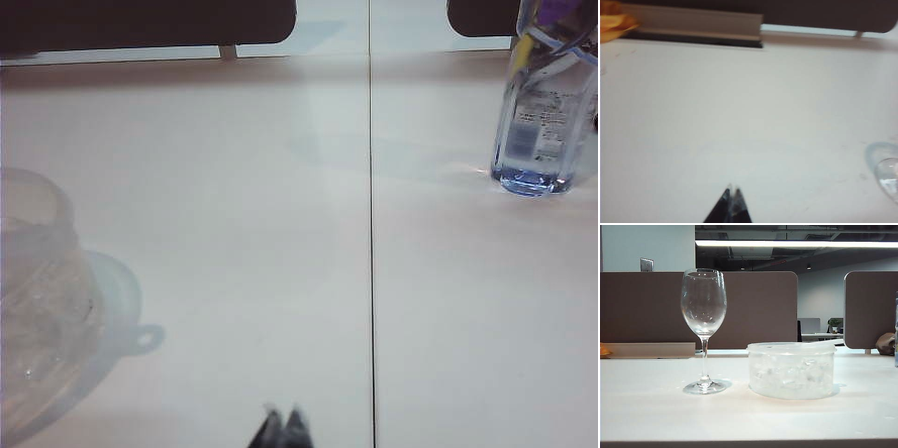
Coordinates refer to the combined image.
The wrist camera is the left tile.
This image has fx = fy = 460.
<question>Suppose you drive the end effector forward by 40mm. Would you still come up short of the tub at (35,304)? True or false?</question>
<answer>true</answer>
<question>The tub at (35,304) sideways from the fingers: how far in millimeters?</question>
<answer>134 to the left</answer>
